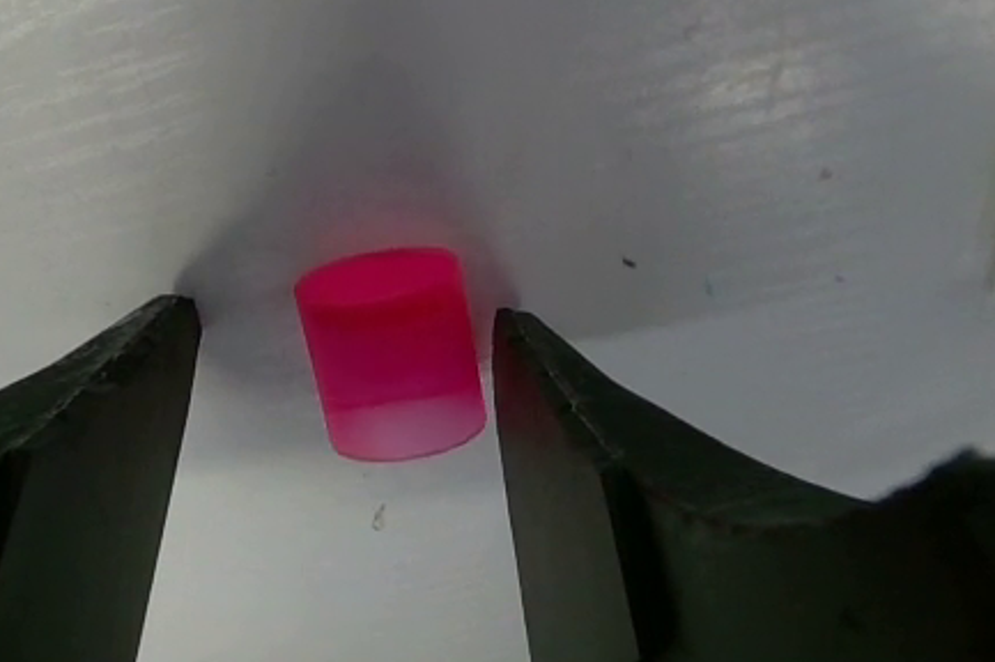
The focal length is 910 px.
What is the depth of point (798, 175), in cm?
13.7
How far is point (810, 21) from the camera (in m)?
0.126
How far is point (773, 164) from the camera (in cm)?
13.6
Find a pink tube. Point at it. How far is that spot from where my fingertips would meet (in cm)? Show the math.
Where the fingertips would meet: pixel (337, 325), depth ≈ 14.9 cm
Pink tube: pixel (387, 318), depth ≈ 13.9 cm
Ahead = object depth - fingertip depth = 13.9 - 14.9 = -1.0 cm
Right of the fingertips ≈ 0.8 cm
Down from the fingertips ≈ -0.2 cm
Total distance = sqrt(ahead^2 + right^2 + down^2) = sqrt((-1.0)^2 + 0.8^2 + (-0.2)^2) = 1.3 cm
